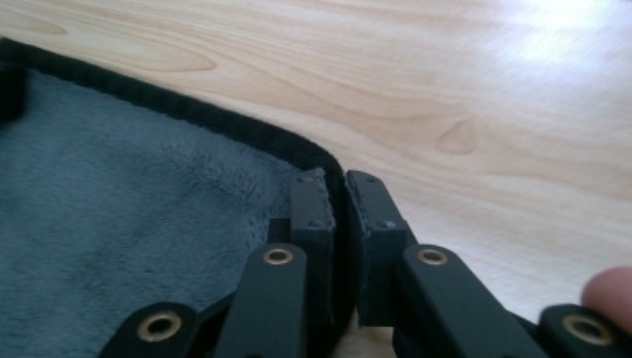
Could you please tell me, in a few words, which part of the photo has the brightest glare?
The top right
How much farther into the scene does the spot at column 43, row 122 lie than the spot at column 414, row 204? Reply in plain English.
The depth gap between the spot at column 414, row 204 and the farther spot at column 43, row 122 is 3.1 cm.
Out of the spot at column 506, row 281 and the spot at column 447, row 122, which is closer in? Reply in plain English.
In this photo, of the spot at column 506, row 281 and the spot at column 447, row 122, the one closer to the camera is the spot at column 506, row 281.
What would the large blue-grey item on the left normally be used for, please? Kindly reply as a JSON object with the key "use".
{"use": "wiping or drying things"}
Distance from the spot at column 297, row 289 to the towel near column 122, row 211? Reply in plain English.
Straight-line distance, the towel near column 122, row 211 to the spot at column 297, row 289: 7.7 cm.
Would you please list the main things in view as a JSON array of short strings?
["blue-grey fleecy cloth with a black hem", "light wood-grain surface", "black gripper jaws", "part of a fingertip", "dark object at the left edge"]
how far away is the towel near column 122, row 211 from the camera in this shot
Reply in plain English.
The distance between the lens and the towel near column 122, row 211 is 11.0 cm.
